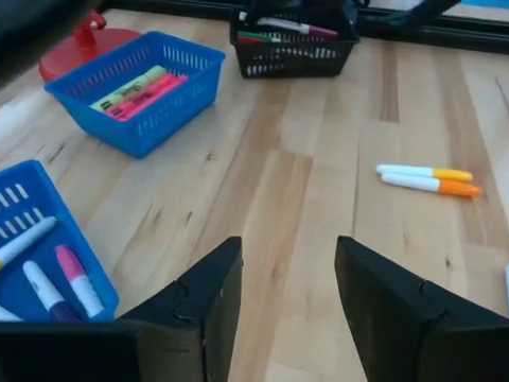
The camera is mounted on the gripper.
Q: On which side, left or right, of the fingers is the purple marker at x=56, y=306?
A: Left.
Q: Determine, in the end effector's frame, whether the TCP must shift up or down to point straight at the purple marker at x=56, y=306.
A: Down.
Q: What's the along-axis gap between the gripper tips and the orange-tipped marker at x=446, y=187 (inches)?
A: 7.9 inches.
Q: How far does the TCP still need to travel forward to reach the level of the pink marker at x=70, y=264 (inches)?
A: 4.7 inches.
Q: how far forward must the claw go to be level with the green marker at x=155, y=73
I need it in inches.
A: 13.3 inches.
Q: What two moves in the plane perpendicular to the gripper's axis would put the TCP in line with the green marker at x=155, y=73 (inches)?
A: Left 5.4 inches, up 2.0 inches.
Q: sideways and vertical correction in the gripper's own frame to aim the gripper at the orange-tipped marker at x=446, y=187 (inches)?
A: Right 6.3 inches, down 1.8 inches.
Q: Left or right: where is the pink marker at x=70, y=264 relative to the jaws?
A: Left.
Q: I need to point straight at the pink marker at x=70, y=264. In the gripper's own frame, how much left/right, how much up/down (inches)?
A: Left 5.8 inches, down 3.1 inches.
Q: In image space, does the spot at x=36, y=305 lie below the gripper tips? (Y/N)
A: Y.
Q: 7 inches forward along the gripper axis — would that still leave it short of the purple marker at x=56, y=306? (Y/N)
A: N.
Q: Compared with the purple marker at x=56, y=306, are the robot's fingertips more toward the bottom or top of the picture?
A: Top.
